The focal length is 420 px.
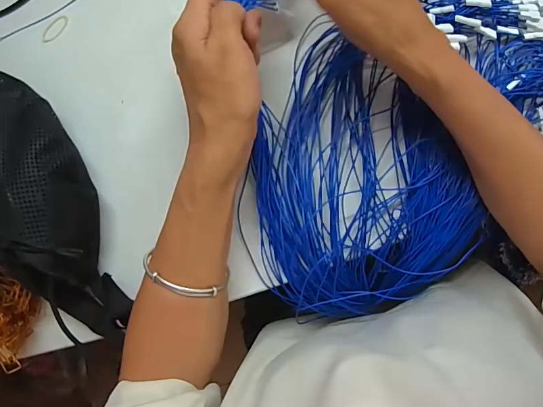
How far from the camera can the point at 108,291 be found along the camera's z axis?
35.4 cm

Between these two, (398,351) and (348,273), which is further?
(348,273)

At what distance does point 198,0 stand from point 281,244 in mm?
190

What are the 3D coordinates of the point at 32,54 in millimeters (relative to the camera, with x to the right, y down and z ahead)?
(-244, -153, 358)

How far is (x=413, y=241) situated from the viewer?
315 millimetres

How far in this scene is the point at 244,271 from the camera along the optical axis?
0.338 meters

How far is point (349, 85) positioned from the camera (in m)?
0.315

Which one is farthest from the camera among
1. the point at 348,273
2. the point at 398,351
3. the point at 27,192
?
the point at 348,273

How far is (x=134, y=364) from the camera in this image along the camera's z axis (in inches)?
11.69

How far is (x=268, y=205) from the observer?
0.321 metres

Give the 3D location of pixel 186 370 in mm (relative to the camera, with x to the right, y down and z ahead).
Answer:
(-65, 130, 301)

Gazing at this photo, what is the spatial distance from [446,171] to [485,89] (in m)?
0.082

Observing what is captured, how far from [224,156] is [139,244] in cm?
14.5

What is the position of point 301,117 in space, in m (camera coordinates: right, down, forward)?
(0.024, -0.066, 0.319)

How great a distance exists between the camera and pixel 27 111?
0.302m

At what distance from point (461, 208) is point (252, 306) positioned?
0.359 meters

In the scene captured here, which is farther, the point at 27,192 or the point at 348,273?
the point at 348,273

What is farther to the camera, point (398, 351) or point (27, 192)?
point (27, 192)

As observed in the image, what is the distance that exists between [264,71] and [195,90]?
0.101m

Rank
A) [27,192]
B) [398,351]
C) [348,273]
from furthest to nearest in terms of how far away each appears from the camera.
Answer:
[348,273] → [27,192] → [398,351]

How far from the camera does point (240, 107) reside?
244 mm

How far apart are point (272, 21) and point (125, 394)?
32.4 centimetres

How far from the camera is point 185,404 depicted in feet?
0.876
